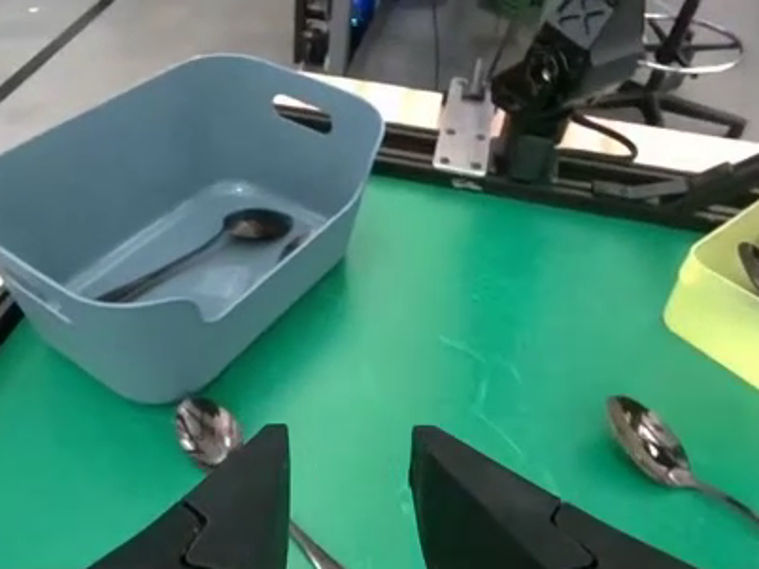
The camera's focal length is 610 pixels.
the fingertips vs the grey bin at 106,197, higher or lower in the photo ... lower
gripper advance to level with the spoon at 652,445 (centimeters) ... 23.9
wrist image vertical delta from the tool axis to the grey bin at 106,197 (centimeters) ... up 0.2
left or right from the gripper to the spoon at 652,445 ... right
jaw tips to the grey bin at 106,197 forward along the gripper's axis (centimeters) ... 38.5
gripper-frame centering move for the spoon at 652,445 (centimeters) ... right 21.1 / down 13.1
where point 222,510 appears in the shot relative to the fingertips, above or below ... below
